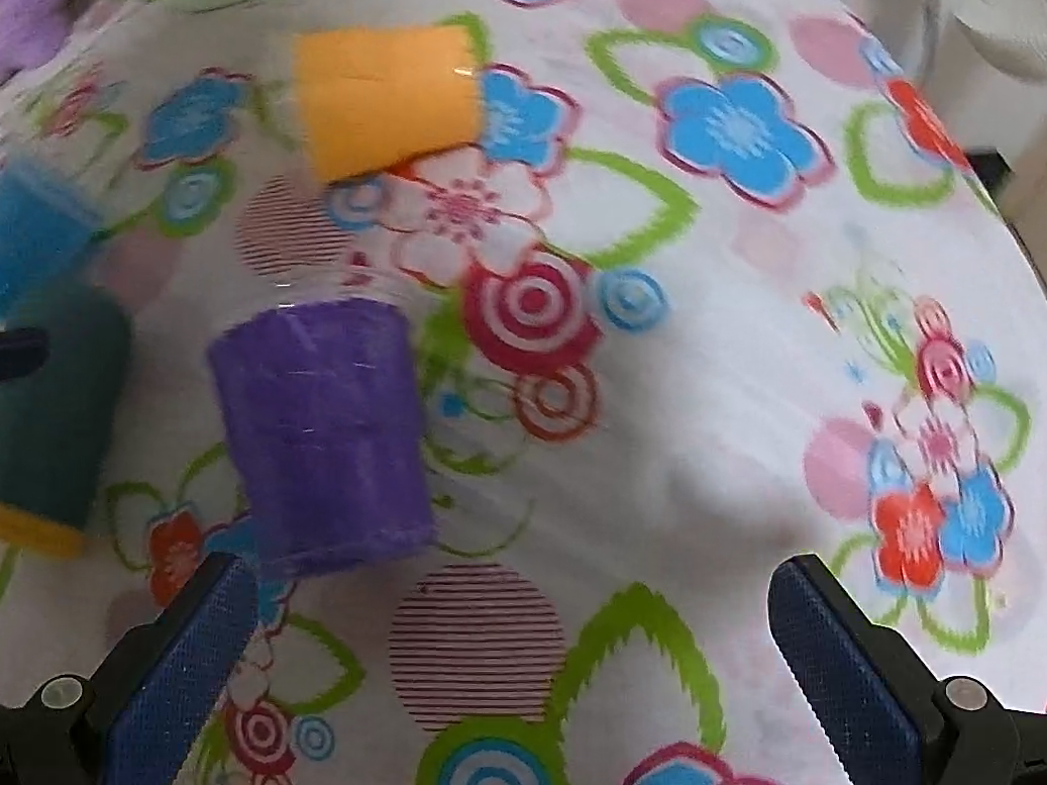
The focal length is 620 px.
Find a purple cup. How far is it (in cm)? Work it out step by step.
Location: (317, 382)
Opposite edges: (300, 303), (355, 565)
Apparent size = √((355 − 300)² + (565 − 303)²) = 268 px
True size ≈ 7.2 cm
Depth = focal length × true size / apparent size = 620 × 7.2 / 268 = 16.7 cm
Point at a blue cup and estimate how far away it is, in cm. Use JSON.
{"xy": [37, 227], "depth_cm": 22.1}
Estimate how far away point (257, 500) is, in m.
0.163
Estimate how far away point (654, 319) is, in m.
0.222
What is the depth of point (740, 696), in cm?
17.3
